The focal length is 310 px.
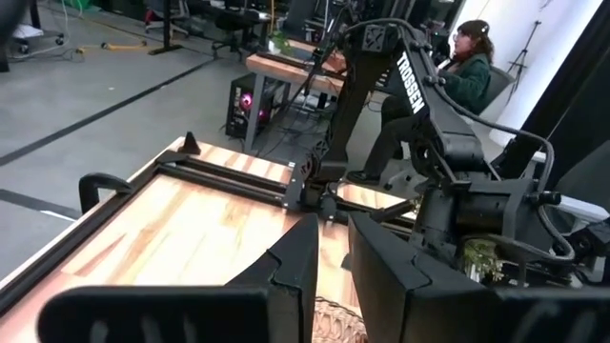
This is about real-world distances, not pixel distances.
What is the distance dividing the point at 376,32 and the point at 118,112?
9.297ft

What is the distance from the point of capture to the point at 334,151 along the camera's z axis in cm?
64.5

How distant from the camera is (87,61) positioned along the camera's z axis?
3482 mm

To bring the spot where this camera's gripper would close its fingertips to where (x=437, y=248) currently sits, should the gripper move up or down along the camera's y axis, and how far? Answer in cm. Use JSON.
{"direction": "down", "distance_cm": 6.4}

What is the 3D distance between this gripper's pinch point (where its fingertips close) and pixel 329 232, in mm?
610

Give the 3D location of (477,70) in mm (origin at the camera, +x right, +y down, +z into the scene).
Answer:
(1217, -745, 2177)

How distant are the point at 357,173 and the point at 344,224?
6.486ft

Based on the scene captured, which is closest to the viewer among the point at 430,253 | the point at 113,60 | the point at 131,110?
the point at 430,253

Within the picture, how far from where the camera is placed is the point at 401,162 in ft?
9.891

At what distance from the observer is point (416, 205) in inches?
25.29

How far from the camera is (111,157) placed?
2132 millimetres

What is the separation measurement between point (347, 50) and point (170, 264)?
48.1cm

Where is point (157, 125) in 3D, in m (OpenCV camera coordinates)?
(-1.288, -0.425, 2.647)

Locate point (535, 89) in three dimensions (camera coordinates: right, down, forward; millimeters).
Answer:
(3010, -1129, 4024)

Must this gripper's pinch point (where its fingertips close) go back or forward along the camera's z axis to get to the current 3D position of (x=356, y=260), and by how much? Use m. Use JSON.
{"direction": "back", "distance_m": 0.019}

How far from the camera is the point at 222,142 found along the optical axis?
104.50 inches

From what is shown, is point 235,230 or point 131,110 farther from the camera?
point 131,110

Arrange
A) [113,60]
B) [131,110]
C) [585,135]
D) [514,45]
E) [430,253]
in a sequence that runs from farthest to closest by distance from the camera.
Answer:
[514,45], [113,60], [131,110], [585,135], [430,253]

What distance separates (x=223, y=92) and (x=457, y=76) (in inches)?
99.46

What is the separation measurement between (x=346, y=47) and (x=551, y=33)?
4848mm

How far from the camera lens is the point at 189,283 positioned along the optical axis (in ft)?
1.670

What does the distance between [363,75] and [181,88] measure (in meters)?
3.411

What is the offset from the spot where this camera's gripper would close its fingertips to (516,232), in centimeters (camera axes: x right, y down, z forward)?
(18.2, 3.4, 17.1)

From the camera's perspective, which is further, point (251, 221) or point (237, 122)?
point (237, 122)

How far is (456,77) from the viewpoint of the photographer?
221.3cm

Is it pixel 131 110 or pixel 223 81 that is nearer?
pixel 131 110

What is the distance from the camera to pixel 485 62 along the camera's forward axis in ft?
7.220
